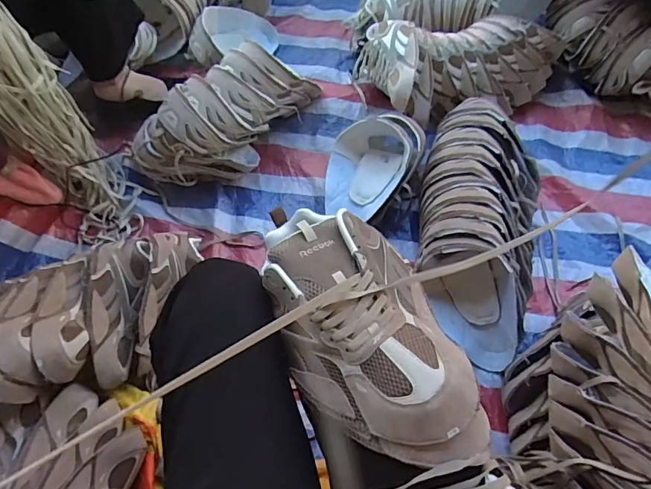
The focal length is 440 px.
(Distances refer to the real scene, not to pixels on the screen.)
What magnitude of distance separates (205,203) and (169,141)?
164 mm

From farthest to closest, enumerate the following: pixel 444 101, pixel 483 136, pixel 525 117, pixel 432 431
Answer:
pixel 525 117, pixel 444 101, pixel 483 136, pixel 432 431

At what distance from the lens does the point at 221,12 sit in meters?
1.19

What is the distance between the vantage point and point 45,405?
0.71m

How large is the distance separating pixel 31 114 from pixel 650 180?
133.6 centimetres

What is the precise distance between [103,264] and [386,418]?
23.26 inches

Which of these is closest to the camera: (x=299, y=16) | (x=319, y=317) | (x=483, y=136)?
(x=319, y=317)

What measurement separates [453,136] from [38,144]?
821 millimetres

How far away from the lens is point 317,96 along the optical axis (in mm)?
1135

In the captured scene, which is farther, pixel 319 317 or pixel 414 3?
pixel 414 3

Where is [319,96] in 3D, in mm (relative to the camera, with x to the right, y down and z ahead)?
(-14, -381, 1140)

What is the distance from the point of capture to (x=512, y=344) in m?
0.80

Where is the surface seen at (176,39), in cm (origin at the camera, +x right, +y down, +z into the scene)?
(-39.1, -54.0, 116.3)

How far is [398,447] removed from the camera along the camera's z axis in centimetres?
36.1

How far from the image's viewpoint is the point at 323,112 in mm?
1120

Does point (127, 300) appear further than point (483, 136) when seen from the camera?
No

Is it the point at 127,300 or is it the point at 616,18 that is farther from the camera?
the point at 616,18

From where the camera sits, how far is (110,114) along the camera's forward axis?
1055mm

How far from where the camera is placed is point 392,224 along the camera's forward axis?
984mm

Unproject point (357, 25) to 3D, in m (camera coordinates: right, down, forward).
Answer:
(0.085, -0.584, 1.182)

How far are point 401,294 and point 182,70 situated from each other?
3.363 feet

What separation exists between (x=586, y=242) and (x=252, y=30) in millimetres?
1026

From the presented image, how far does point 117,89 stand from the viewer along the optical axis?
101.9 cm
